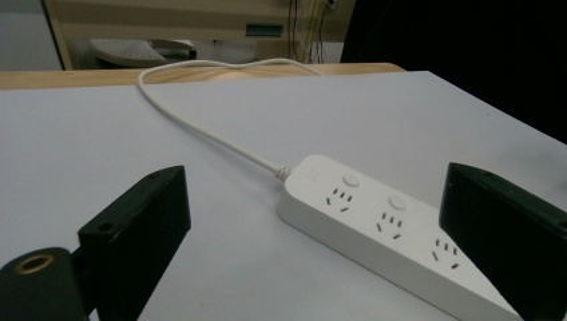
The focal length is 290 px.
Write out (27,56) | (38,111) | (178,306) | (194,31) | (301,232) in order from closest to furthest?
(178,306), (301,232), (38,111), (27,56), (194,31)

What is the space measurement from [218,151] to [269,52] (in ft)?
5.31

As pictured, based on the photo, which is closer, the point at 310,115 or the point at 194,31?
the point at 310,115

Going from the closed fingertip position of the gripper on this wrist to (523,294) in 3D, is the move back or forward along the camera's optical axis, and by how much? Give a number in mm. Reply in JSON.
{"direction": "back", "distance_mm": 44}

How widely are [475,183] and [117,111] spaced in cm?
34.5

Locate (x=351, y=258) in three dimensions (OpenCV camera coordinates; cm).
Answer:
(5.2, 7.6, 22.3)

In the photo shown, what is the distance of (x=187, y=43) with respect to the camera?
1884 mm

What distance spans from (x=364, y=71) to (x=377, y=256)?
0.48 meters

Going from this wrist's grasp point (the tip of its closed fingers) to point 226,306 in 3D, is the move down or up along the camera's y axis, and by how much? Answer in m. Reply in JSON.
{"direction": "down", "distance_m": 0.084}

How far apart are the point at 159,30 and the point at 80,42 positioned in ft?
1.59

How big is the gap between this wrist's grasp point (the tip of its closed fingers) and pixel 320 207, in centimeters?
11.1

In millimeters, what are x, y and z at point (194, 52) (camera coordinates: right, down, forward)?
(-596, -722, 1936)

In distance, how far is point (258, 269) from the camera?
0.669ft

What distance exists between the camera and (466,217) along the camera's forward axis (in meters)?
0.09

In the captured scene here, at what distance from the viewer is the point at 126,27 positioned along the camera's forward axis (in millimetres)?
1185

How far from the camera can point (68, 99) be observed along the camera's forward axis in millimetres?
324

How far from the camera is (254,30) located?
1.44 meters

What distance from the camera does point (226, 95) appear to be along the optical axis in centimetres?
39.4

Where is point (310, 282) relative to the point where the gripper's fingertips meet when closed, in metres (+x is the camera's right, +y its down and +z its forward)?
(0.010, 0.078, 0.090)

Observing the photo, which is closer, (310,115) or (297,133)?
(297,133)

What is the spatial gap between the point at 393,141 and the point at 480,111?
26.0 cm

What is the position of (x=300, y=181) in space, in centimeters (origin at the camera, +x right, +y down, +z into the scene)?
(1.3, 1.7, 23.8)

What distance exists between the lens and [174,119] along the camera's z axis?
327 mm

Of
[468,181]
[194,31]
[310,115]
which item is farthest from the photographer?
[194,31]

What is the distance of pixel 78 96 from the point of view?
33.2cm

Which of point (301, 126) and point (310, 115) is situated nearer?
point (301, 126)

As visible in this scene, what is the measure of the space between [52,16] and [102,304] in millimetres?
1396
